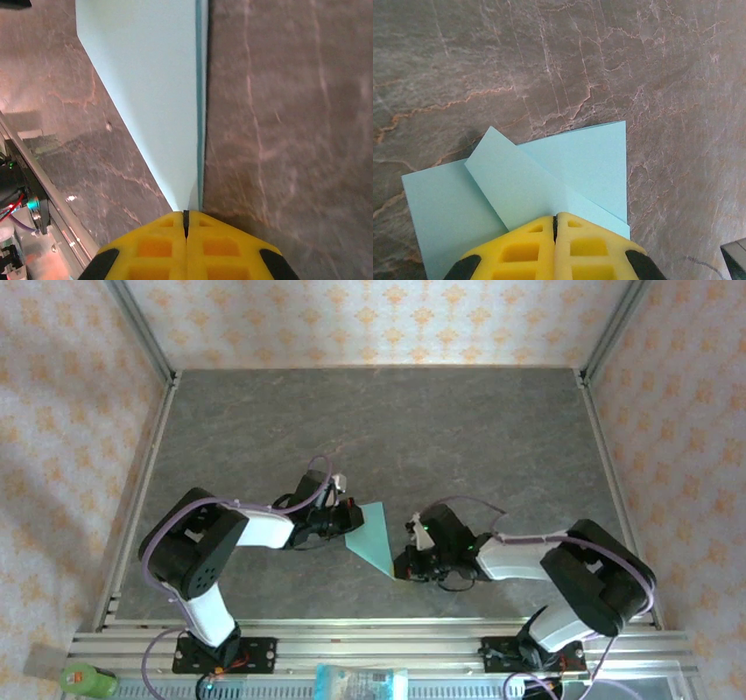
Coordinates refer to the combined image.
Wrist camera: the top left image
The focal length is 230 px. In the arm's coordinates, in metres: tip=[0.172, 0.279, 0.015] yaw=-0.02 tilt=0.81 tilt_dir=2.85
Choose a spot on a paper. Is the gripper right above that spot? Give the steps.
Paper: at (157, 87)
Where the gripper would land: (192, 222)
Gap right in the image ≈ -0.018 m
Gap up in the image ≈ 0.054 m
Image right, in the arm's axes = (cos(yaw), sin(yaw)) = (cos(-0.02), sin(-0.02)) = (1.000, -0.020)
Image up, in the arm's axes = (-sin(yaw), cos(yaw)) = (0.020, 1.000)
Move = gap right · image right + gap up · image up = -0.018 · (1.000, -0.020) + 0.054 · (0.020, 1.000) = (-0.017, 0.054) m
Target = tip + move = (0.172, 0.279) + (-0.017, 0.054) = (0.155, 0.333) m
Distance to move = √((-0.017)² + 0.054²) = 0.057 m
Lined up (within 0.02 m)? 0.057 ≥ 0.02, so no
